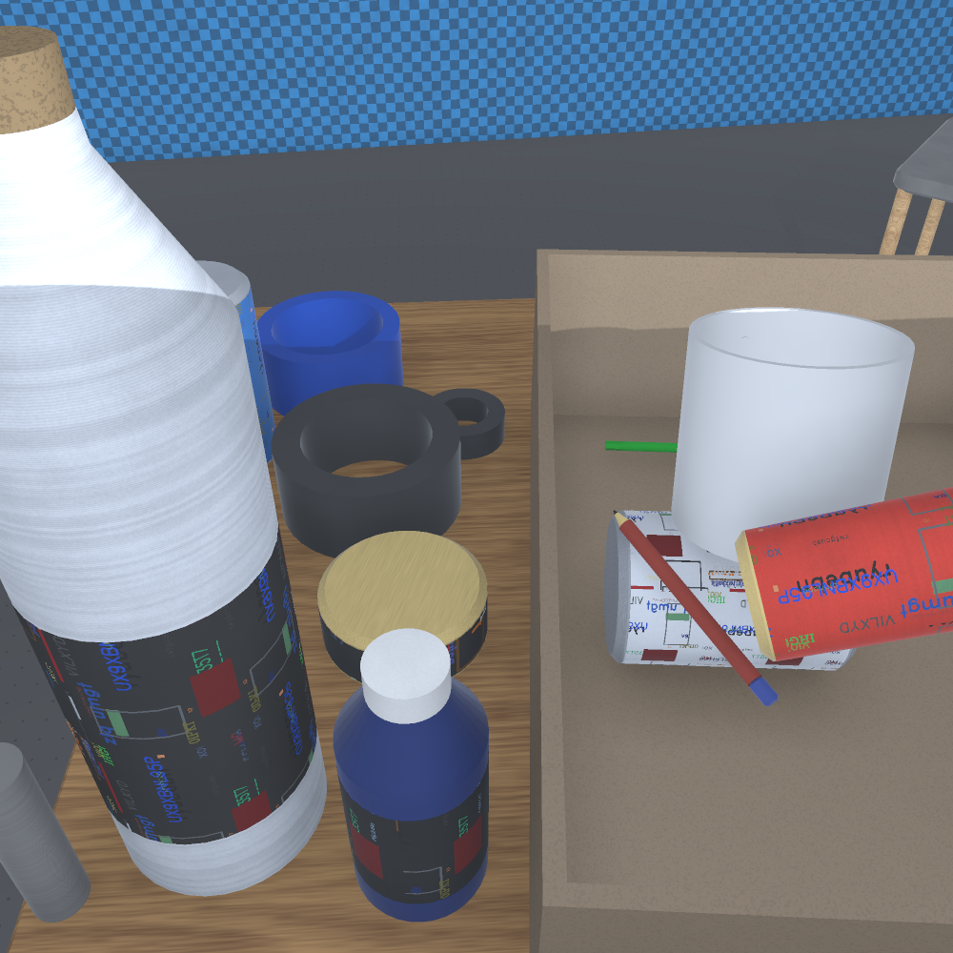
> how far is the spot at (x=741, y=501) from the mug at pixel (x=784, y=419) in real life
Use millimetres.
41 millimeters.
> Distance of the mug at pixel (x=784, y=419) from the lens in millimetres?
367 millimeters.
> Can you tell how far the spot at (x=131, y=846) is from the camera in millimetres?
368 millimeters.
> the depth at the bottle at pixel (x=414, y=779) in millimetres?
310 millimeters.
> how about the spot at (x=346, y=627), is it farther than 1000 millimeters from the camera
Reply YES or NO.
NO.
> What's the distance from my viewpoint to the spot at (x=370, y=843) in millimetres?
337 millimeters.
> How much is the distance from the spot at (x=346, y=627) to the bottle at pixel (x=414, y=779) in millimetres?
138 millimeters.
